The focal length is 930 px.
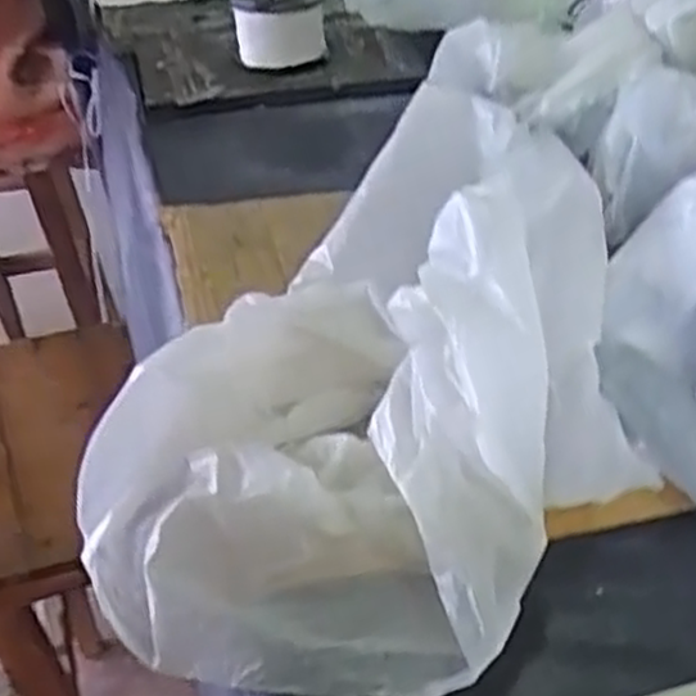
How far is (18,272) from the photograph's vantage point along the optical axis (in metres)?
1.80

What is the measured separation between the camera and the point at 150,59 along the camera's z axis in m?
1.02

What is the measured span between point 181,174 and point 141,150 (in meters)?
0.04

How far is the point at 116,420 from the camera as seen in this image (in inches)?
20.12

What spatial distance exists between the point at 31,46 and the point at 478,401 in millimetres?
1028

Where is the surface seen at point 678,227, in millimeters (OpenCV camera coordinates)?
(177, -64, 495)

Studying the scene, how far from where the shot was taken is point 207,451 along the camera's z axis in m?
0.50

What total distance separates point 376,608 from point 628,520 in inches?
5.92

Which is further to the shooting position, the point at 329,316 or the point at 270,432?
the point at 329,316

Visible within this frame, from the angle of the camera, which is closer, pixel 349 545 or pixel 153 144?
pixel 349 545

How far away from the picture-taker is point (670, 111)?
0.56 metres

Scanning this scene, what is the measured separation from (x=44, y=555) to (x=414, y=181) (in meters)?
0.43

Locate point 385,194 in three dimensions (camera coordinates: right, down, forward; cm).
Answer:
(2.7, -9.9, 63.9)

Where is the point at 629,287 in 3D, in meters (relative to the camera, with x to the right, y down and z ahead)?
(0.158, -0.034, 0.518)

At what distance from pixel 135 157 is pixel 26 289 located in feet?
3.02

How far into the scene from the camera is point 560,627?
1.403 feet

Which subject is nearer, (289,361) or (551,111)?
(289,361)

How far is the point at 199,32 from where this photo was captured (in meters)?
1.07

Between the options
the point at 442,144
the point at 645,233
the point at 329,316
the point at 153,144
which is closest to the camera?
the point at 645,233

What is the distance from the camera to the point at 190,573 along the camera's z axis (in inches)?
17.20

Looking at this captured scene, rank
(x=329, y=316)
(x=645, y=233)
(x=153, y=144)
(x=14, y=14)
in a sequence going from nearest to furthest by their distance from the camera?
(x=645, y=233)
(x=329, y=316)
(x=153, y=144)
(x=14, y=14)

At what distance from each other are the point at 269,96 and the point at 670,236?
0.54 meters

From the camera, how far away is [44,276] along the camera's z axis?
1.77m
